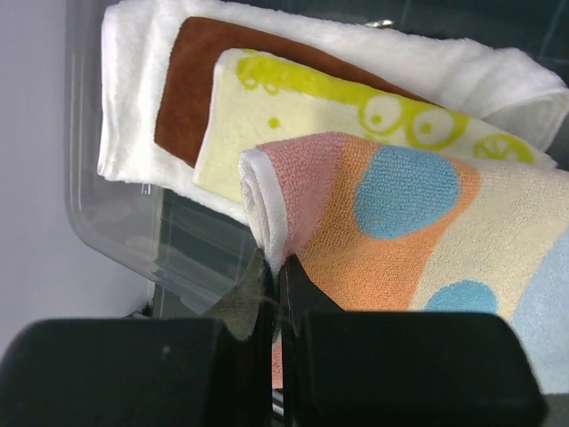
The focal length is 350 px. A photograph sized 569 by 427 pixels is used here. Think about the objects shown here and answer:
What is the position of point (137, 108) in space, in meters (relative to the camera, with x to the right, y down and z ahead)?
(-0.149, -0.108, 0.349)

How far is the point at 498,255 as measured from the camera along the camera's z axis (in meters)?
0.183

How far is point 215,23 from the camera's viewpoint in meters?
0.299

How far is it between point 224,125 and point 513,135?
210mm

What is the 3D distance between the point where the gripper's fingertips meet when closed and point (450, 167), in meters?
0.090

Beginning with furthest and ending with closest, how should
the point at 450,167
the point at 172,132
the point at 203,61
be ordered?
the point at 172,132 → the point at 203,61 → the point at 450,167

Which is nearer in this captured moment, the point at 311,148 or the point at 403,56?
the point at 311,148

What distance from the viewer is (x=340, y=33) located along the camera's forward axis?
275 mm

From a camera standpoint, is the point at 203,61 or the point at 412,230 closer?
the point at 412,230

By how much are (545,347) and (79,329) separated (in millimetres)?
237

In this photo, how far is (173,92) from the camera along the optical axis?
32.6 cm

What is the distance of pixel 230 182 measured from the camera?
0.306m

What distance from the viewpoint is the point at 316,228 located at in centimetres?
14.9

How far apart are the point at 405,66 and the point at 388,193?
147mm

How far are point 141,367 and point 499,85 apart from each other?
10.39 inches

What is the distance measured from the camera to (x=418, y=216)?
0.164m

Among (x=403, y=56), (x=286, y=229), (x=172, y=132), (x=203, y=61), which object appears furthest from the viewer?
(x=172, y=132)

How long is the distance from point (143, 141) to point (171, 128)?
0.135 feet

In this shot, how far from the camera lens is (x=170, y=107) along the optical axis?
333 mm

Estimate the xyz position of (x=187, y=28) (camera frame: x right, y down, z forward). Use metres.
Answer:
(-0.087, -0.166, 0.307)

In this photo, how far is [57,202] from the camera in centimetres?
37.0

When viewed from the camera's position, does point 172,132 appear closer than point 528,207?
No

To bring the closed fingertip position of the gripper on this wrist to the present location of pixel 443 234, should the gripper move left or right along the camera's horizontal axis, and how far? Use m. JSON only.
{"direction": "right", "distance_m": 0.082}

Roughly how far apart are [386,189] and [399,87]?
13.3 centimetres

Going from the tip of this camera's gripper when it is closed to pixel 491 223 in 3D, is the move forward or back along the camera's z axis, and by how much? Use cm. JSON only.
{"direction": "forward", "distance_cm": 2.7}

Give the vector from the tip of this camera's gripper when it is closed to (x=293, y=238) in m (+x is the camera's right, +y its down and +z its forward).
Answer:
(0.007, -0.009, -0.017)

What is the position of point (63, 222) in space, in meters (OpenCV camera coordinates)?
(-0.246, 0.008, 0.384)
